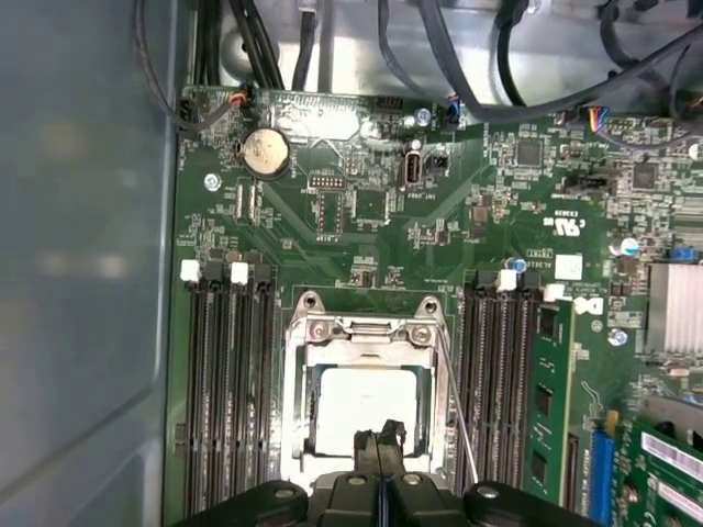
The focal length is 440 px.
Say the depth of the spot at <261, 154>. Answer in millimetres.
Approximately 193 millimetres

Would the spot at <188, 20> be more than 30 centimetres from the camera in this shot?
No

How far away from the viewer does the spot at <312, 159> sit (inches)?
Approximately 7.9 inches

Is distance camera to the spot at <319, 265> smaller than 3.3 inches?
No

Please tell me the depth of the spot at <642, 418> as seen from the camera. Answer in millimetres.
Approximately 187 millimetres

